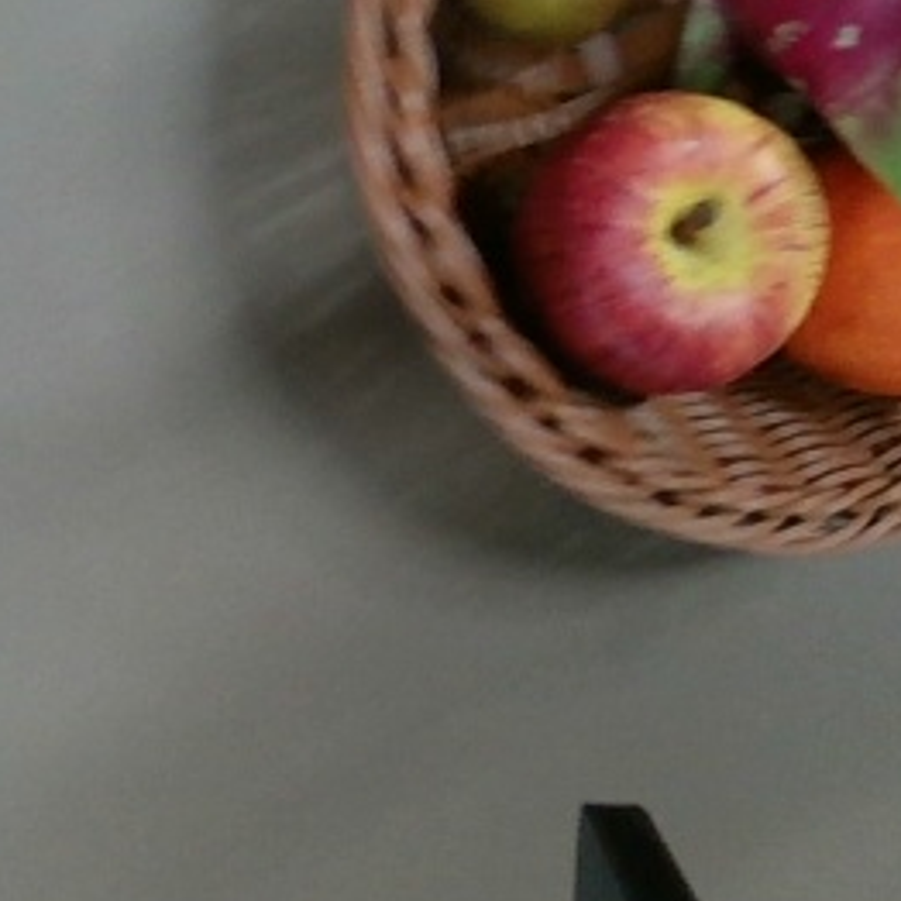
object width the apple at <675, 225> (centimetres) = 7.0
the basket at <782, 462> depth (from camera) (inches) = 12.9
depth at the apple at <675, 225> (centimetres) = 30.4
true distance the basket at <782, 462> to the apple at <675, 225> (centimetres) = 6.8
